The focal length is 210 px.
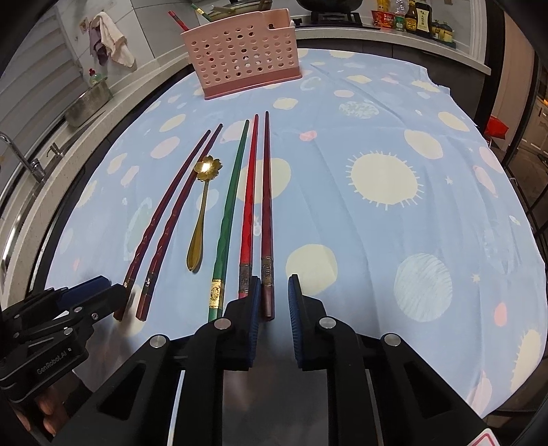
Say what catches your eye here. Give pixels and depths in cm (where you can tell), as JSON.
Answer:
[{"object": "green chopstick", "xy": [229, 213], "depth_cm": 16.7}, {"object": "gold flower-bowled spoon", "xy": [202, 205], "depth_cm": 17.9}, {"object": "pink perforated utensil holder", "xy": [241, 58], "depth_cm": 26.4}, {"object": "bright red chopstick", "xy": [249, 202], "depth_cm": 16.9}, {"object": "sauce bottles", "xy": [411, 15]}, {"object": "blue spotted tablecloth", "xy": [393, 223], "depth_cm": 13.7}]

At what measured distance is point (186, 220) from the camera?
0.173 meters

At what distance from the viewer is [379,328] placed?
0.342 feet

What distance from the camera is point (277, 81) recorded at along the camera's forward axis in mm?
307

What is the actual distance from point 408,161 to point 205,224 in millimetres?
194

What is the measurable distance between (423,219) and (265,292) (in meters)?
0.129

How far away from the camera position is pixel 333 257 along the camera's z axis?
0.133 m

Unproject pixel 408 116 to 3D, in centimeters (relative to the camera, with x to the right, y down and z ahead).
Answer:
(17.3, -14.8, 20.6)

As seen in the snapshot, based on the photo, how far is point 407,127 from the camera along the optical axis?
19.3 cm

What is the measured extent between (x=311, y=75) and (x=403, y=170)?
0.914 feet

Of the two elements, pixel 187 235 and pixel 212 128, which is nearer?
pixel 187 235

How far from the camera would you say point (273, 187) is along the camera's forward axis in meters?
0.174

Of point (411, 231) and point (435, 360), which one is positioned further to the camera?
point (411, 231)

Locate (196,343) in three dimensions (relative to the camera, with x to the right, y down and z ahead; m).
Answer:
(-0.028, 0.040, 0.064)

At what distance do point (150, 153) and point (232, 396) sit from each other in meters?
0.307

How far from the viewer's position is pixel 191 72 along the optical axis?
2.098ft

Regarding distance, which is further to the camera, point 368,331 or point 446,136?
point 446,136

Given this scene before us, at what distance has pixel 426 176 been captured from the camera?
15.3cm
